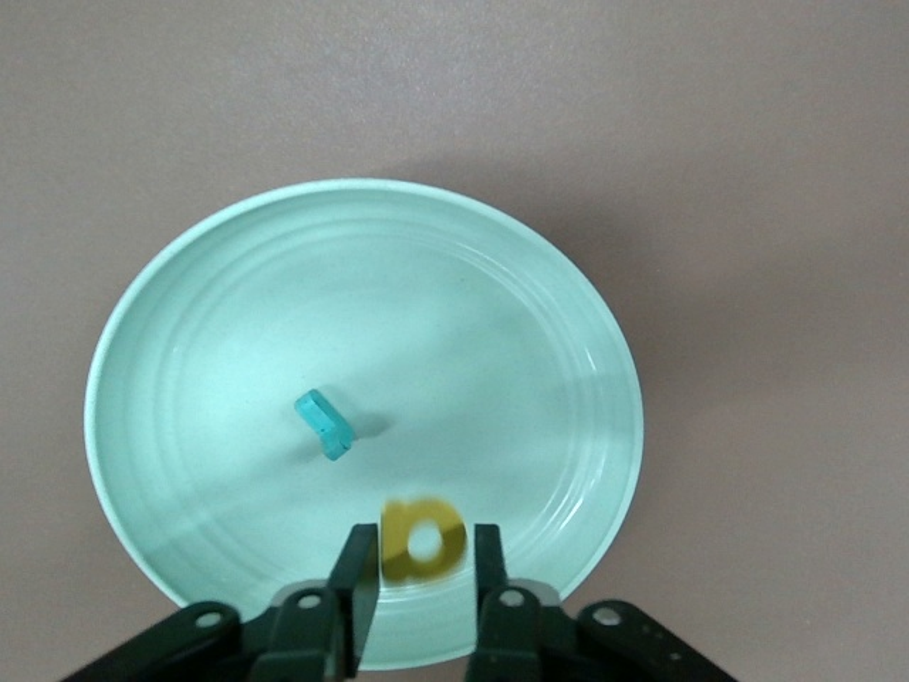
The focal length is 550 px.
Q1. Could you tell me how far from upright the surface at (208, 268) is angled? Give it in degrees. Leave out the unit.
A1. 58

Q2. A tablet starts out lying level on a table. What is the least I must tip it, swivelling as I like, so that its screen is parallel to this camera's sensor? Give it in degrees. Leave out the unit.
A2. 18

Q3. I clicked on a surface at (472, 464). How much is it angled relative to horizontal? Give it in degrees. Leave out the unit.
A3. 3

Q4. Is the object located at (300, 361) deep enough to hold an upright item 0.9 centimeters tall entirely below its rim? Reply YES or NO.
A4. YES

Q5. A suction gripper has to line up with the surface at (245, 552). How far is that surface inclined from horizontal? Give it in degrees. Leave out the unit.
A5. 20

